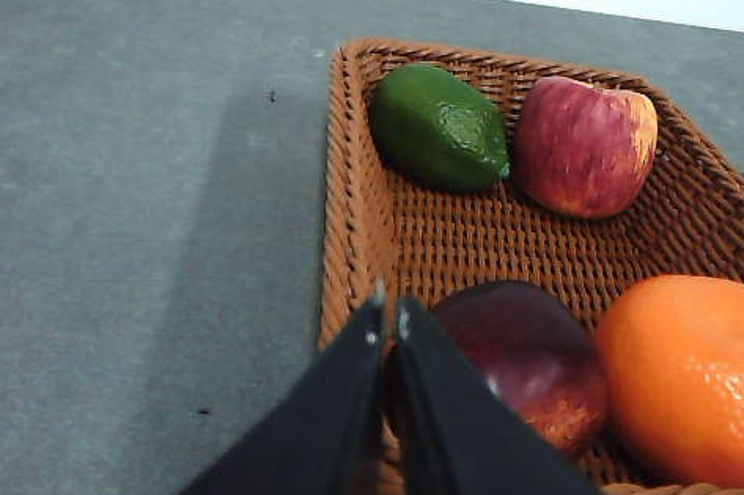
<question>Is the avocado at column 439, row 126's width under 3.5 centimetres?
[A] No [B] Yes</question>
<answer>A</answer>
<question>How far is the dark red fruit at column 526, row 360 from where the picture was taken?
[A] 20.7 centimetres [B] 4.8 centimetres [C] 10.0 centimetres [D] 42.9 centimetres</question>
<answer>A</answer>
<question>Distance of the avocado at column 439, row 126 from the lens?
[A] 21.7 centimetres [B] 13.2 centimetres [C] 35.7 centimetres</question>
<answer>C</answer>
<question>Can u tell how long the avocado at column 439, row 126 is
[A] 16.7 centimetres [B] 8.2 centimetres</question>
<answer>B</answer>
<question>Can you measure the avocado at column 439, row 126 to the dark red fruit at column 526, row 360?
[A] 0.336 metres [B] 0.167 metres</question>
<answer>B</answer>
